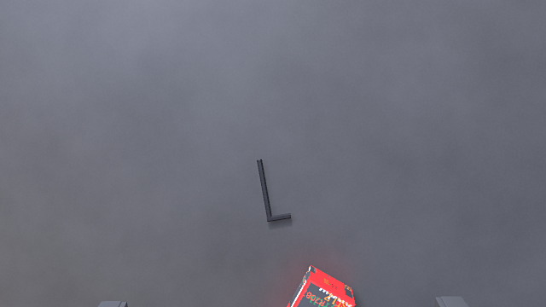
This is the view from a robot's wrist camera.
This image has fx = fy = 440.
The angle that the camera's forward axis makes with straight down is 6 degrees.
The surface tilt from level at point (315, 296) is 0 degrees.
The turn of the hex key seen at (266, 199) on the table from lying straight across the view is 80 degrees.
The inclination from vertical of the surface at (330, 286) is 1 degree.
